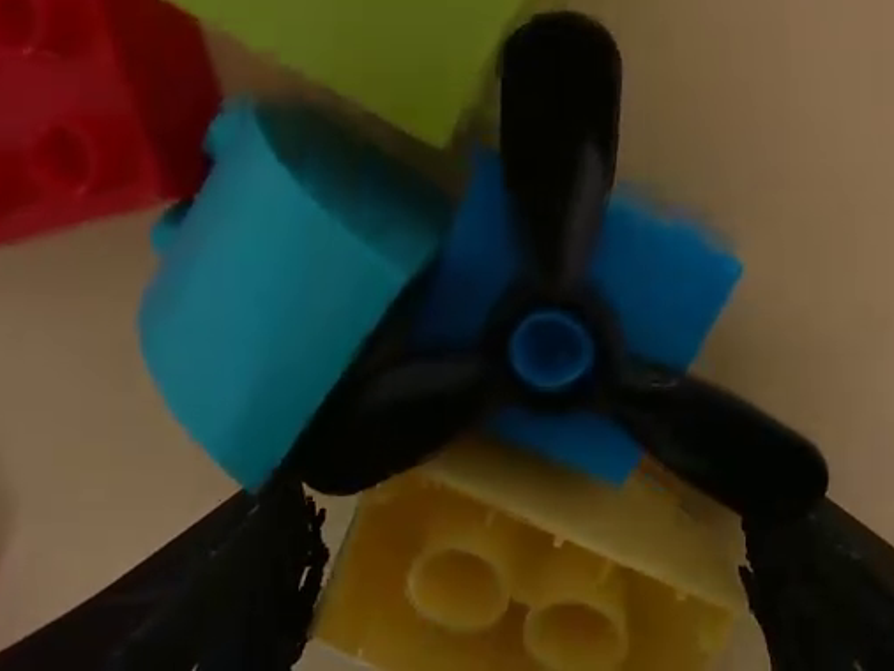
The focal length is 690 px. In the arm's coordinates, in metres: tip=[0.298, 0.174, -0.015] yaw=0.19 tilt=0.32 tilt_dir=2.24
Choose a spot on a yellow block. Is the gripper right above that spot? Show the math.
Yellow block: pixel (515, 548)
Spot straight below the gripper: (522, 504)
Offset right in the image ≈ 0.000 m
Offset up in the image ≈ 0.001 m
Image right, in the arm's axes = (cos(yaw), sin(yaw)) = (cos(0.19), sin(0.19)) = (0.982, 0.189)
Image up, in the arm's axes = (-sin(yaw), cos(yaw)) = (-0.189, 0.982)
Move = offset right × image right + offset up × image up = 0.000 × (0.982, 0.189) + 0.001 × (-0.189, 0.982) = (0.000, 0.001) m
Target = tip + move = (0.298, 0.174) + (0.000, 0.001) = (0.298, 0.175) m
Length of the move = √(0.000² + 0.001²) = 0.001 m
Lined up (within 0.02 m)? 0.001 < 0.02, so yes
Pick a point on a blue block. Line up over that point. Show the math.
Blue block: pixel (672, 281)
Spot straight below the gripper: (522, 504)
Offset right in the image ≈ 0.018 m
Offset up in the image ≈ 0.034 m
Image right, in the arm's axes = (cos(yaw), sin(yaw)) = (cos(0.19), sin(0.19)) = (0.982, 0.189)
Image up, in the arm's axes = (-sin(yaw), cos(yaw)) = (-0.189, 0.982)
Move = offset right × image right + offset up × image up = 0.018 × (0.982, 0.189) + 0.034 × (-0.189, 0.982) = (0.011, 0.037) m
Target = tip + move = (0.298, 0.174) + (0.011, 0.037) = (0.309, 0.211) m
Length of the move = √(0.011² + 0.037²) = 0.039 m
Lined up to begin with (within 0.02 m)? 0.039 ≥ 0.02, so no
